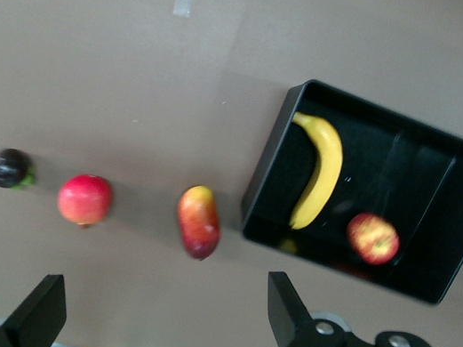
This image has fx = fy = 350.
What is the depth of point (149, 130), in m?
0.56
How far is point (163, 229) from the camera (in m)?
0.60
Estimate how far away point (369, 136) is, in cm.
55.9
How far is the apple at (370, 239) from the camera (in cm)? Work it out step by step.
Actual span ≈ 6.9 cm
Edges: (357, 254), (388, 222)
Apparent span = √((388 − 357)² + (254 − 222)²) = 45 px
Depth = focal length × actual span / apparent span = 350 × 6.9 / 45 = 53.7 cm
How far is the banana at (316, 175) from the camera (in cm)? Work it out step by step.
Actual span ≈ 15.8 cm
Edges: (315, 217), (318, 117)
Apparent span = √((318 − 315)² + (217 − 117)²) = 100 px
Depth = focal length × actual span / apparent span = 350 × 15.8 / 100 = 55.3 cm
